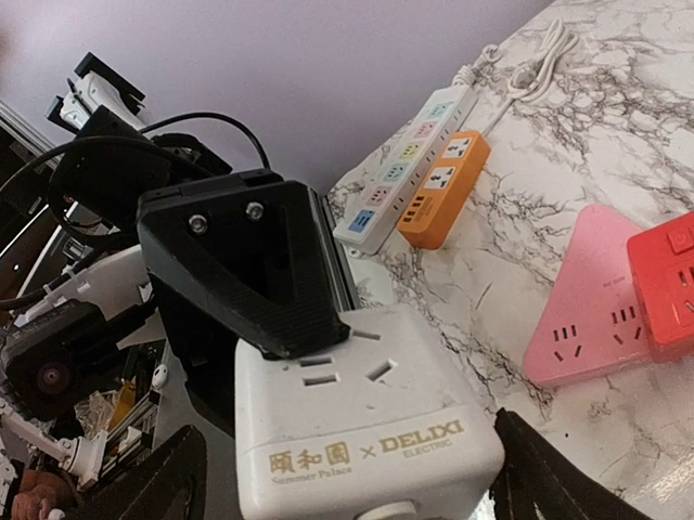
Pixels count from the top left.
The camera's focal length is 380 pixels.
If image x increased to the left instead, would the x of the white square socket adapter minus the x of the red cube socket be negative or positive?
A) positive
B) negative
A) positive
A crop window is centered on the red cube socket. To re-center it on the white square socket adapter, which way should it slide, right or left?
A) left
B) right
A) left
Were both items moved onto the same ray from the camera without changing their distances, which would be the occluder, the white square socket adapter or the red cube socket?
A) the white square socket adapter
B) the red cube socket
A) the white square socket adapter
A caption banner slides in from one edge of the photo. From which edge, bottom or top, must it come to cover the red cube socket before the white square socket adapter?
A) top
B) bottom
A) top
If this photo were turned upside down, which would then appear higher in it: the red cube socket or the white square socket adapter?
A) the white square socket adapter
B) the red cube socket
A) the white square socket adapter
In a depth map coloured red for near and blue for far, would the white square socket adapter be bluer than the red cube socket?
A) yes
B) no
B) no
